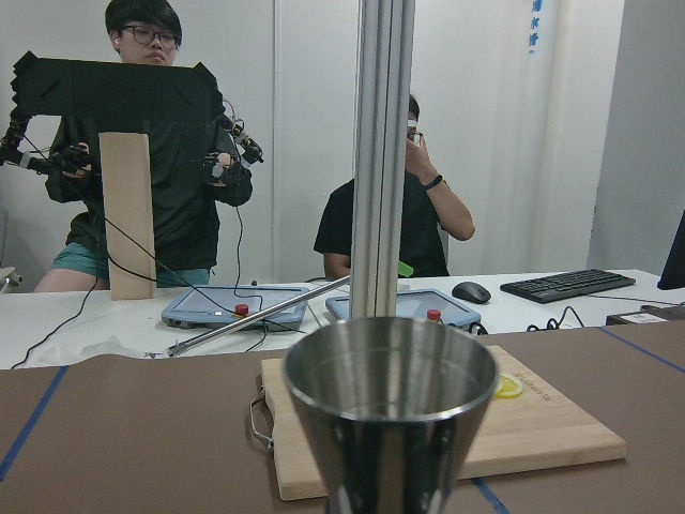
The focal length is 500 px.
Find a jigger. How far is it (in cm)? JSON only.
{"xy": [391, 393], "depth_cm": 13.5}
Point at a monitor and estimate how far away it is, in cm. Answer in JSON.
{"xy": [669, 278], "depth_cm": 95.1}
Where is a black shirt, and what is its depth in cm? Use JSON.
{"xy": [184, 209], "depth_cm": 152.1}
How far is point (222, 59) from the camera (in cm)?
235.7
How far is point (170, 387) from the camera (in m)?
0.582
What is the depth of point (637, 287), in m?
1.483
